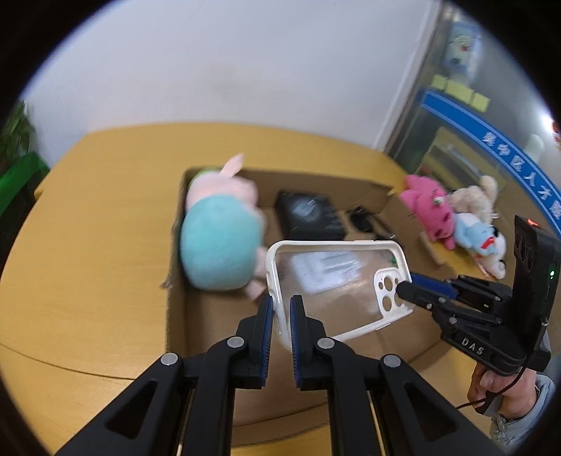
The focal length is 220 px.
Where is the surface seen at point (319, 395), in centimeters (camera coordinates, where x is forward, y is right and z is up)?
(20.0, 4.5, -17.7)

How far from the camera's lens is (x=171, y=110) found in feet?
1.925

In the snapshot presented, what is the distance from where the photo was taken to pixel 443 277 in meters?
0.320

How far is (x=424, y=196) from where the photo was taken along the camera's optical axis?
49.4 cm

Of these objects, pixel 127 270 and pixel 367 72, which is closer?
pixel 127 270

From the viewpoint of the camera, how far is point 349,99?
2.371 feet

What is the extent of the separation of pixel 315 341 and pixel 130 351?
0.227 metres

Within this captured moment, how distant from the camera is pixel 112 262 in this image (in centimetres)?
24.2

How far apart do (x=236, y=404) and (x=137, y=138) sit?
706 millimetres

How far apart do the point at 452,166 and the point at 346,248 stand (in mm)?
905

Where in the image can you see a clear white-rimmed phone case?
(329, 281)

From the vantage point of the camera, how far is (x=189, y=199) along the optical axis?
25.1cm

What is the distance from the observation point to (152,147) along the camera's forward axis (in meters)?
0.478

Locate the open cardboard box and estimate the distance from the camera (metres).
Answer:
[177,315], 0.180 metres

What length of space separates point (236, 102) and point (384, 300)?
0.766m

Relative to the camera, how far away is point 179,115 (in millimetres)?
613

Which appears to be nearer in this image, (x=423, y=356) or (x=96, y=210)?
(x=423, y=356)

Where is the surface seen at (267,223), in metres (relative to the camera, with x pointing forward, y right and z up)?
(0.366, -0.023, 0.031)

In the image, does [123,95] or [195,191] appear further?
[123,95]
